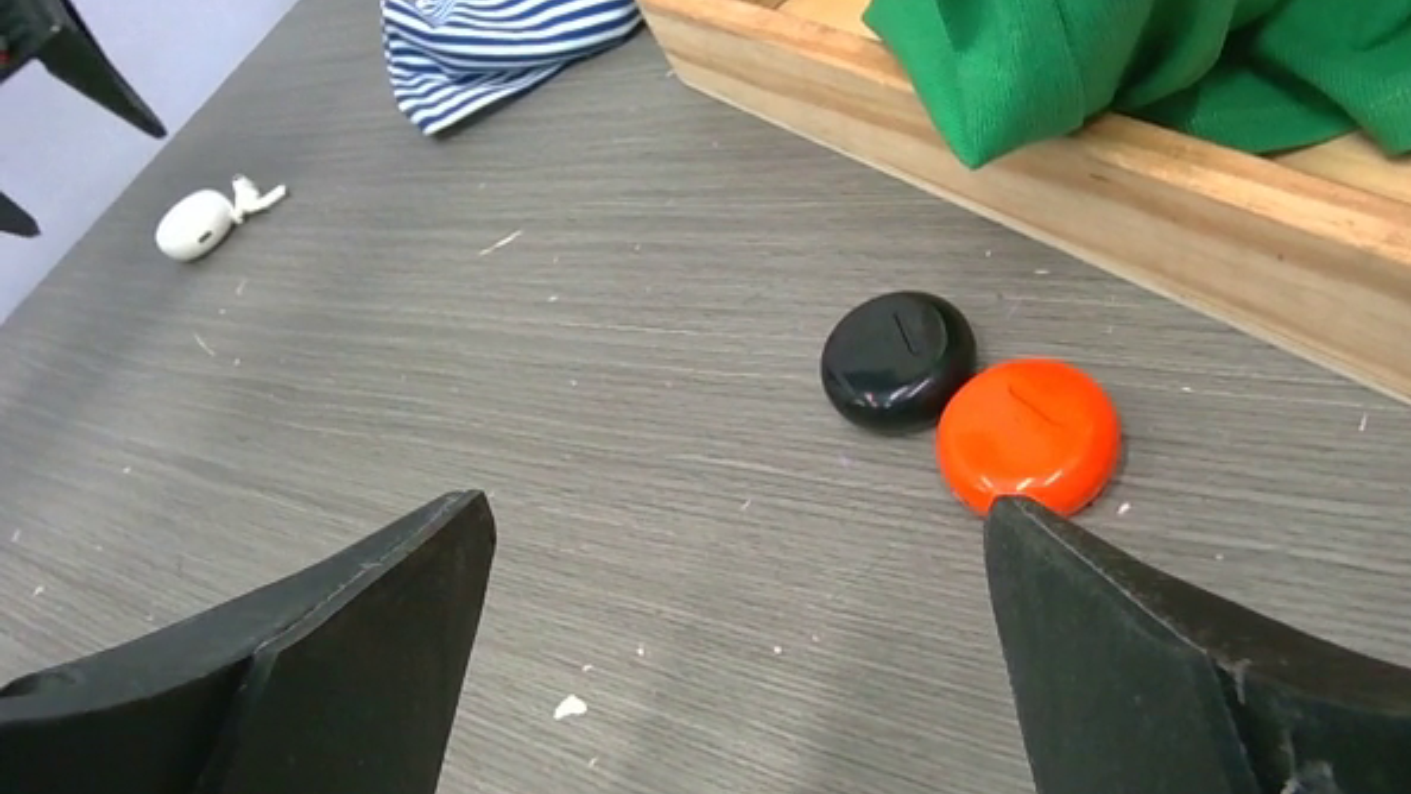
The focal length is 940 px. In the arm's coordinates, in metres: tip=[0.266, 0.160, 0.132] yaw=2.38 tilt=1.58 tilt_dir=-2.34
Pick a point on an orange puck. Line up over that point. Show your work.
Orange puck: pixel (1032, 426)
Where the gripper would land: (918, 759)
Gap right in the picture ≈ 0.047 m
Gap up in the picture ≈ 0.074 m
Picture right, in the arm's axes = (cos(yaw), sin(yaw)) = (cos(2.38), sin(2.38)) = (-0.724, 0.690)
Picture up, in the arm's axes = (-sin(yaw), cos(yaw)) = (-0.690, -0.724)
Move = gap right × picture right + gap up × picture up = 0.047 × (-0.724, 0.690) + 0.074 × (-0.690, -0.724) = (-0.085, -0.021) m
Goal = tip + move = (0.266, 0.160) + (-0.085, -0.021) = (0.181, 0.139) m
Distance to move = √((-0.085)² + (-0.021)²) = 0.088 m
Lined up before the move (within 0.02 m)? 0.088 ≥ 0.02, so no
